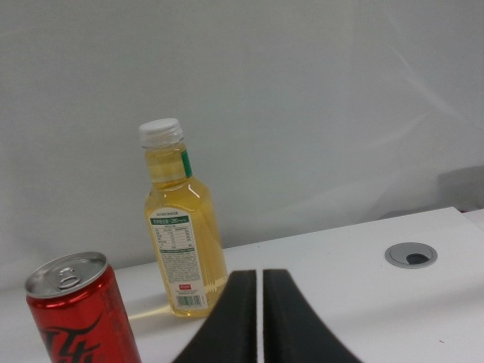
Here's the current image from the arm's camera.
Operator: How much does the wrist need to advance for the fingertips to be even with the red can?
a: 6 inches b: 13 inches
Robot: a: 6 inches
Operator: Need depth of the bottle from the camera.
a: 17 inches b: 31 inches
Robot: a: 17 inches
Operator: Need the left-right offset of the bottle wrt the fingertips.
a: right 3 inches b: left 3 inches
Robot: b: left 3 inches
